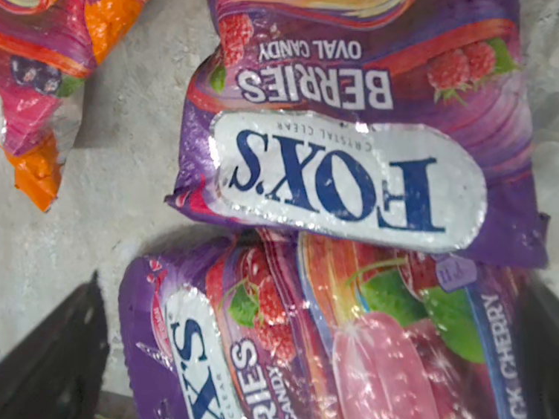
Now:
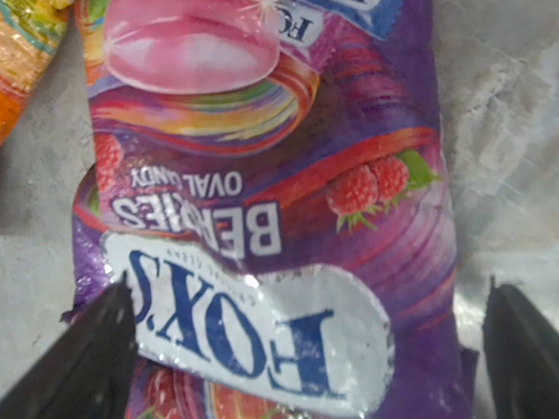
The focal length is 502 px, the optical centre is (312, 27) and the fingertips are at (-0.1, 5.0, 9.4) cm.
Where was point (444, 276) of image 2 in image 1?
[523, 146]
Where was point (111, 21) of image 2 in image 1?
out of view
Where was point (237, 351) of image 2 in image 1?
[346, 199]
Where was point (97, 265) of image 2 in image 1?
[204, 148]
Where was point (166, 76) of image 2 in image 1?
out of view
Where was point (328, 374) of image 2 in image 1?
[431, 210]
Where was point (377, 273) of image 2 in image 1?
[469, 138]
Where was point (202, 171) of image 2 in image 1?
[330, 38]
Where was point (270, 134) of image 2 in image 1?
[384, 15]
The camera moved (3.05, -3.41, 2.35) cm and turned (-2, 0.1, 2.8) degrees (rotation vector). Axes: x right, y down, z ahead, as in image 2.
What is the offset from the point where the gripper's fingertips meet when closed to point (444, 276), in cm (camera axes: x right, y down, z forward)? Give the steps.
In image 1: (523, 146)
Lens distortion: small
Without the rotation = (523, 146) rotated by (2, -0.1, -2.8) degrees = (526, 117)
Shift in y = 117 − 276 = -159 px
Pixels from centre = 117 − 27 = 90 px
Depth = (focal length × move down − pixels from centre × move ahead) ÷ shift = (502 × (-3.41) − 90 × 2.35) ÷ (-159) = (-1711.82 − 211.5) ÷ (-159) = -1923.32 ÷ (-159) = 12.1 cm
Right of the camera ≈ 3.2 cm
Down from the camera ≈ 5.7 cm
From the fingertips = (right, down, depth) − fingertips = (3.2, 5.7, 12.1) − (-0.1, 5.0, 9.4) = (3.3, 0.7, 2.7) cm
Would closing now pinch that exact spot? no
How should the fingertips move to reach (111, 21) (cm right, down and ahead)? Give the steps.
In image 1: out of view, so can't triangulate
Depth ≈ 13.5 cm
Right of the camera = (x − centre x) × depth ÷ focal length = (111 − 312) × 13.5 ÷ 502 = -5.4 cm
Down from the camera = (y − centre y) × depth ÷ focal length = (21 − 27) × 13.5 ÷ 502 = -0.2 cm
From the fingertips = (right, down, depth) − fingertips = (-5.4, -0.2, 13.5) − (-0.1, 5.0, 9.4) = (-5.3, -5.2, 4.1) cm
Would closing now pinch that exact spot? no
